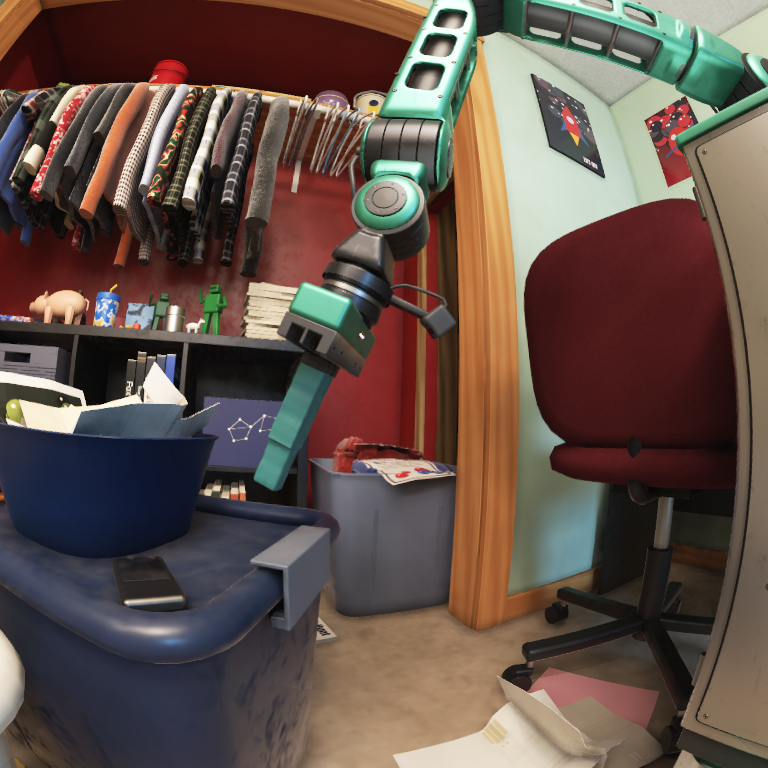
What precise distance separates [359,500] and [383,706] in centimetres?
48.5

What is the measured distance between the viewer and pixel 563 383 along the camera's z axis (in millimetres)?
637

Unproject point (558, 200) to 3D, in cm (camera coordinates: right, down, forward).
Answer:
(56.8, -59.7, 109.6)

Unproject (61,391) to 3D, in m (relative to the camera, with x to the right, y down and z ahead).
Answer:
(-0.492, 0.011, 0.458)

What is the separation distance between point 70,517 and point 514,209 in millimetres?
1174

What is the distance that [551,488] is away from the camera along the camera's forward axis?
3.161 ft

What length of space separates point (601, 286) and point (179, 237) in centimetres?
110.8

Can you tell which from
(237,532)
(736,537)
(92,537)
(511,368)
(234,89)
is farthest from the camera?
(234,89)

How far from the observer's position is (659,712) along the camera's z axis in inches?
15.37

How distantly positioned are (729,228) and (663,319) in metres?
0.292

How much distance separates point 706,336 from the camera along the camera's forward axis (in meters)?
0.408

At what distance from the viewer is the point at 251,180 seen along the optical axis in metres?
1.480

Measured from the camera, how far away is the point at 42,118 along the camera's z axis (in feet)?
2.058

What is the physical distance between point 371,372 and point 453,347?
1.147 feet

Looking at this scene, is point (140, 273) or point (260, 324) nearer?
point (260, 324)

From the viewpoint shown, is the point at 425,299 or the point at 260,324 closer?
the point at 260,324

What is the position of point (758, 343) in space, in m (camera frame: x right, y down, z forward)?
(0.271, -0.029, 0.191)

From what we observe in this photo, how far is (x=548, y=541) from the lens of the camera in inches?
37.34

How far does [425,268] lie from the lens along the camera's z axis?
1.494 m

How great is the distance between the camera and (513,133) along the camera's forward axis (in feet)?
3.483

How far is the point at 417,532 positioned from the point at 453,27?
103.6cm

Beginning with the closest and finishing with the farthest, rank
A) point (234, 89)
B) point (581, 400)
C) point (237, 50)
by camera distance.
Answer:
1. point (581, 400)
2. point (234, 89)
3. point (237, 50)

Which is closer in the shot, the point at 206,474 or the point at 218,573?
the point at 218,573
